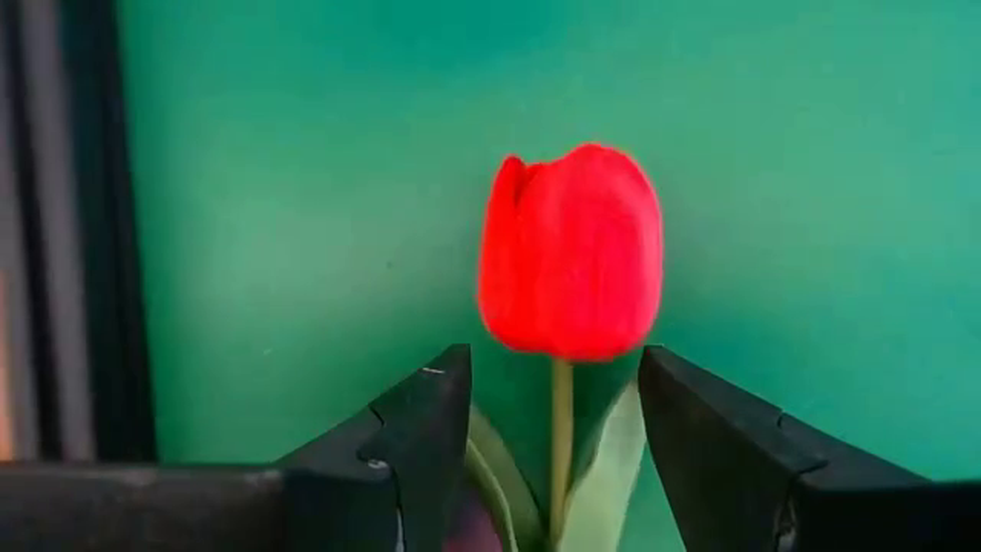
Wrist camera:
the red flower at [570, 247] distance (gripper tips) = 0.03 meters
